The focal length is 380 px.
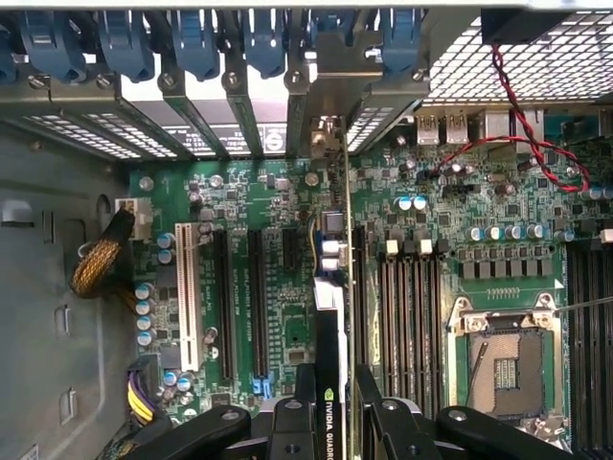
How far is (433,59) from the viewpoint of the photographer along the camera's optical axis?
0.468ft

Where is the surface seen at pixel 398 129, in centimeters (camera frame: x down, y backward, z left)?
(-6.3, -22.6, -5.6)

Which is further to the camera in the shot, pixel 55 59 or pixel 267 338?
pixel 267 338

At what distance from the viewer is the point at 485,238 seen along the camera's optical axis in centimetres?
23.9

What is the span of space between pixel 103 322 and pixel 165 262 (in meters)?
0.046

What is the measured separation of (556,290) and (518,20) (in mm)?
205

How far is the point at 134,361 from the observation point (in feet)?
0.730

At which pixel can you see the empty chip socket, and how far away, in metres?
(503, 364), 0.241 metres

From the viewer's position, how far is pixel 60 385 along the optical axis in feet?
0.539

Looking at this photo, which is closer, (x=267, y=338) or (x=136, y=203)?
(x=136, y=203)

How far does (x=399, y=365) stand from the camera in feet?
0.778

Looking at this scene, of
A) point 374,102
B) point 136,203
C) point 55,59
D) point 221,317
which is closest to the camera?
point 55,59

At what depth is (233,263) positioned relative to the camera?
23.2 centimetres

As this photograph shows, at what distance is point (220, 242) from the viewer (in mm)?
227

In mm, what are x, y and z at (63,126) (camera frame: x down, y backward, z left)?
(-42, -144, 93)

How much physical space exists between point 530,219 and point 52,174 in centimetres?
26.9

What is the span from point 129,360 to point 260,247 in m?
0.104

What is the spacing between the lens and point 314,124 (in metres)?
0.161
